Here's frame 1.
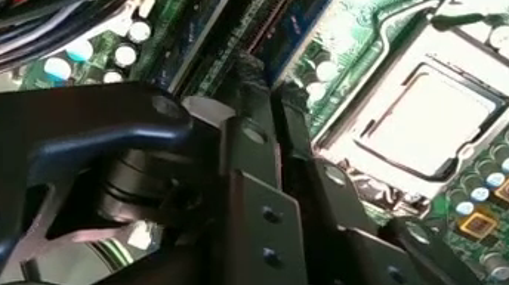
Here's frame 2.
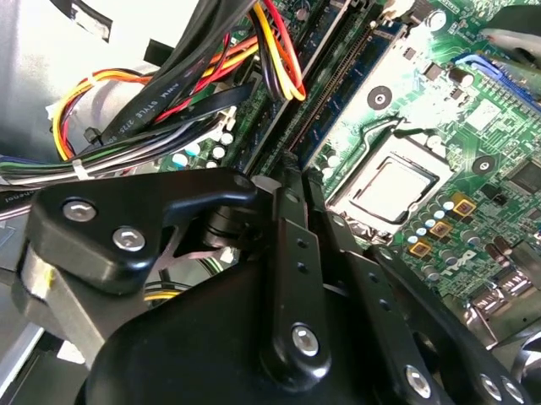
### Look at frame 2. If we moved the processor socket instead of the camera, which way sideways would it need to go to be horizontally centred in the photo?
left

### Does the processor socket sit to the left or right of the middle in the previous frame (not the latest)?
right

